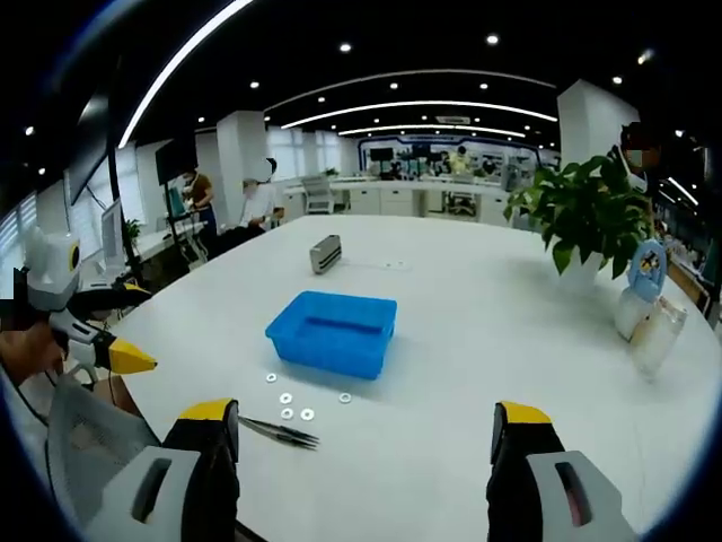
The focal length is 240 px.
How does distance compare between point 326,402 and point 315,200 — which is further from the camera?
point 315,200

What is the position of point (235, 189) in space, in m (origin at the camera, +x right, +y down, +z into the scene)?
(-2.499, -1.935, 3.888)

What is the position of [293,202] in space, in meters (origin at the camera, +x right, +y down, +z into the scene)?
(-1.045, -1.287, 3.325)

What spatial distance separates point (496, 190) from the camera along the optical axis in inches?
84.74

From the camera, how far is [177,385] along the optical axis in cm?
27.3

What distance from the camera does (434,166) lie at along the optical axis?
4.675 metres

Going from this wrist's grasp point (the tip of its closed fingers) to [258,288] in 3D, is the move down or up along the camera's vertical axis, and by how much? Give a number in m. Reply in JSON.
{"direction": "up", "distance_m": 0.061}

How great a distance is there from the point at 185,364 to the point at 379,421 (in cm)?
33.8

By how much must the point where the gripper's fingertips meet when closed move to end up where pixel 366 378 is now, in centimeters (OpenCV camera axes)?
(0.0, 5.7, 17.3)

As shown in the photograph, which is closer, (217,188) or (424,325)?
(424,325)

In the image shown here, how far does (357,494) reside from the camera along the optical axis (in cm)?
16.4

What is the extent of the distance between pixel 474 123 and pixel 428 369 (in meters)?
5.977

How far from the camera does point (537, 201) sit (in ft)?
1.371

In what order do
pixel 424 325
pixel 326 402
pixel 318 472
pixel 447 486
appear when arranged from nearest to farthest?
pixel 447 486, pixel 318 472, pixel 326 402, pixel 424 325

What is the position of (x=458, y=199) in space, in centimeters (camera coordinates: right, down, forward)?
(184.6, -172.7, 414.6)

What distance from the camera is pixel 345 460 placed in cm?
19.9

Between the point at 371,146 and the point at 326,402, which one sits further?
the point at 371,146

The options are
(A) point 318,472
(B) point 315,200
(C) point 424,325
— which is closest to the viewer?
(A) point 318,472

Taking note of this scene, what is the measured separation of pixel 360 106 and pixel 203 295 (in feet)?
17.102

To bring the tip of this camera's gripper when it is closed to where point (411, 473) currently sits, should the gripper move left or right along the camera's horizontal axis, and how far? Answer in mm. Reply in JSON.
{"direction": "right", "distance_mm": 43}

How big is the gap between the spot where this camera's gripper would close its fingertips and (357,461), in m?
0.136

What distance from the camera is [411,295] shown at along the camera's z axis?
1.550ft

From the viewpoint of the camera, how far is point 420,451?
202mm

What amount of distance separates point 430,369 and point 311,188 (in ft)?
10.657

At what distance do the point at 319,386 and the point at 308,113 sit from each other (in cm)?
607.0

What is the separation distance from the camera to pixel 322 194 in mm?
3053

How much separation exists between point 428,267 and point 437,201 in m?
4.054
